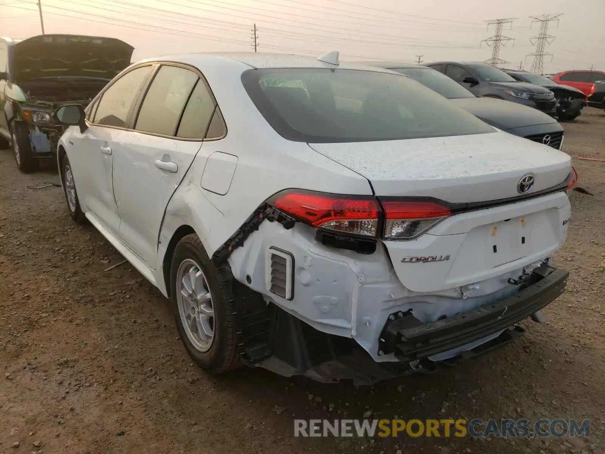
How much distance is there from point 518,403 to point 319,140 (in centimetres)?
177

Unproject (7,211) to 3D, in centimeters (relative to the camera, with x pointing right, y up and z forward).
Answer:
(-331, 18, 530)

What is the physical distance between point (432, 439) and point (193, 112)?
6.86 feet

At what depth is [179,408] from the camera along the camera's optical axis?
2.41 meters

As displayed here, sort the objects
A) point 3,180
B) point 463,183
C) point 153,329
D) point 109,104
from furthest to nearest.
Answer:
point 3,180 > point 109,104 > point 153,329 > point 463,183

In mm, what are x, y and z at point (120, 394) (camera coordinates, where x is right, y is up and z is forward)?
(-959, -881, 2488)

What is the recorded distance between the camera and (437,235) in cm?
180

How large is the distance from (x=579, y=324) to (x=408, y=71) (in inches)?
185

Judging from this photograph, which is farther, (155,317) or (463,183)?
(155,317)

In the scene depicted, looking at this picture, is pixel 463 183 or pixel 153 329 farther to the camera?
pixel 153 329

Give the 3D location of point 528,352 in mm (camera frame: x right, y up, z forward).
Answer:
(1415, -783, 2953)

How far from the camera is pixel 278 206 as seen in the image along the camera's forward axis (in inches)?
73.7

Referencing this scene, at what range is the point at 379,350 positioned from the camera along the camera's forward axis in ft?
6.06

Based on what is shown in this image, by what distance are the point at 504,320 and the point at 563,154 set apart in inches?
40.4

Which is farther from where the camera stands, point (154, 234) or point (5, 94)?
point (5, 94)

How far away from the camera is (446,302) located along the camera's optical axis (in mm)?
1959

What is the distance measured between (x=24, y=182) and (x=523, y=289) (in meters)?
6.72

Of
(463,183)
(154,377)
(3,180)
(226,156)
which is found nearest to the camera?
(463,183)

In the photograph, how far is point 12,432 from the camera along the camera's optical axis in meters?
2.21

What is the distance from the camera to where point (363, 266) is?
5.79ft

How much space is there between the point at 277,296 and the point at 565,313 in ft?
8.14

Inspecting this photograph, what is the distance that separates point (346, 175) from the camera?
5.77 ft

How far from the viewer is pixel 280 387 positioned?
2.57m
